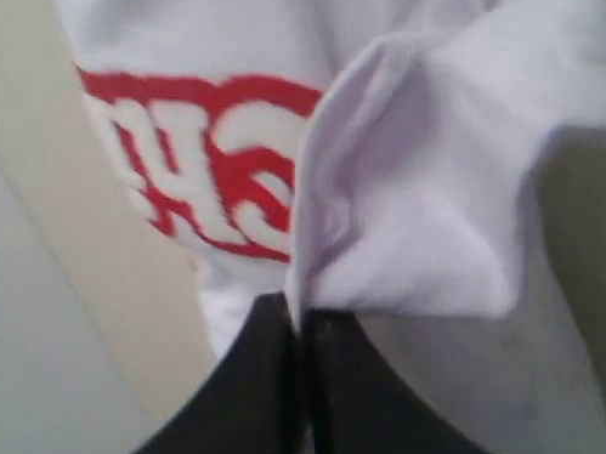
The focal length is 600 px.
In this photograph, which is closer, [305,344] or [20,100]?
[305,344]

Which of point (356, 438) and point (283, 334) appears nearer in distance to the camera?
point (356, 438)

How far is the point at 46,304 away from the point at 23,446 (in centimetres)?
11.6

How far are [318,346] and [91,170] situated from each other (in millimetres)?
334

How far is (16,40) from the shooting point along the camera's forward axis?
35.6cm

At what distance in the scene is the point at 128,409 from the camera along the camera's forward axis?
59.4cm

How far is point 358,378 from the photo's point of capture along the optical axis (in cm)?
8.6

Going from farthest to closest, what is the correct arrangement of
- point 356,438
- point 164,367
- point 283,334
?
point 164,367
point 283,334
point 356,438

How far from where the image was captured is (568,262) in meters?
0.216

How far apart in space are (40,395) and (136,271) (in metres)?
0.171

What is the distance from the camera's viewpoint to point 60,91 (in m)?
0.359

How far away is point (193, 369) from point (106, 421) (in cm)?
15.8

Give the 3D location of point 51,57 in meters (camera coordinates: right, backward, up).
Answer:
(-0.147, -0.343, 0.099)

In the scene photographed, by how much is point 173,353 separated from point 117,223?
12.5 cm

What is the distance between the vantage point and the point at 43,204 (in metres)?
0.474

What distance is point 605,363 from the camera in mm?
233

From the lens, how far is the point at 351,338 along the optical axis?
0.321 feet

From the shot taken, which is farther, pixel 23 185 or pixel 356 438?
pixel 23 185

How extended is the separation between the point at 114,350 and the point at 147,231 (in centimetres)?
21.3

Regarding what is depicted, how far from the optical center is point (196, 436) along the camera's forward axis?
7.2cm

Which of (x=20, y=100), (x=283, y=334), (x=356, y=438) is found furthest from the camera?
(x=20, y=100)

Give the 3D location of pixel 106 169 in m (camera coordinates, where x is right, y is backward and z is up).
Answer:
(-0.126, -0.379, 0.037)

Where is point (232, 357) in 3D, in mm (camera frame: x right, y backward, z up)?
(-11, -93, -20)
